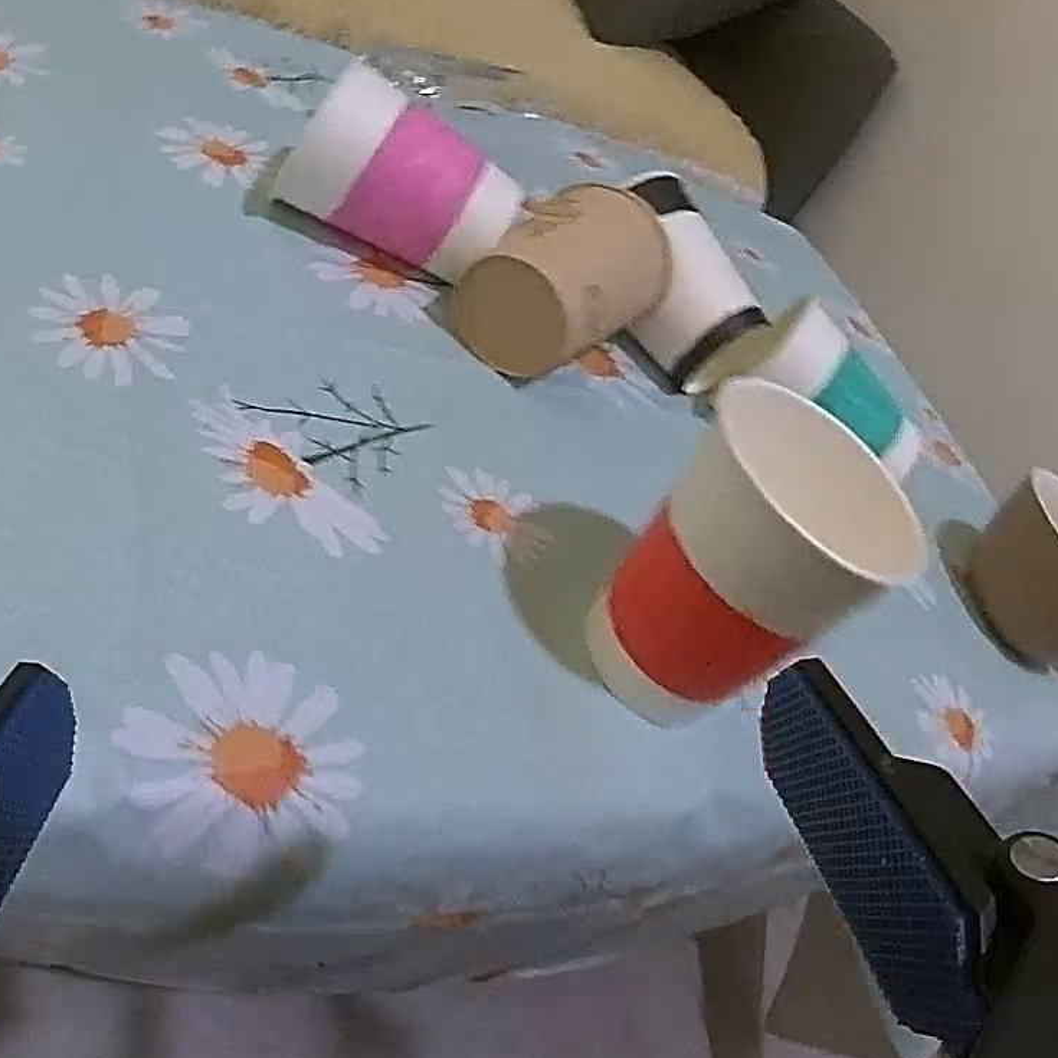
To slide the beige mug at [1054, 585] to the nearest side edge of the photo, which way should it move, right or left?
right
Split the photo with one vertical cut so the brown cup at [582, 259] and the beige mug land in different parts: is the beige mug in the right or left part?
right
